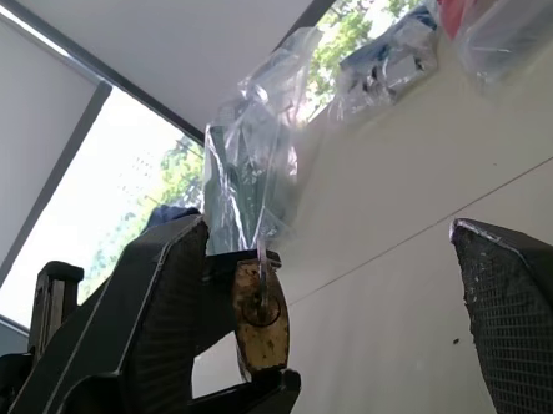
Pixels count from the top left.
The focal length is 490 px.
1. What's the camera depth reading for the spot at pixel (491, 284) in m?
0.085m
2. Measure the straight-line distance from the spot at pixel (242, 203) to the spot at pixel (341, 124). Give it in m.
0.147m
3. What's the depth of the spot at pixel (66, 287) in this frame in m?
0.162m
4. What's the range from the camera to the spot at pixel (242, 203) in m?
0.578m
5. What's the range from the camera to the spot at pixel (212, 41) in m?
0.838m
6. Which is nearer to the camera, would you say: the spot at pixel (337, 266) or the spot at pixel (522, 91)?
The spot at pixel (522, 91)
7. How far does the camera sit from the spot at pixel (341, 124) in m?
0.569m
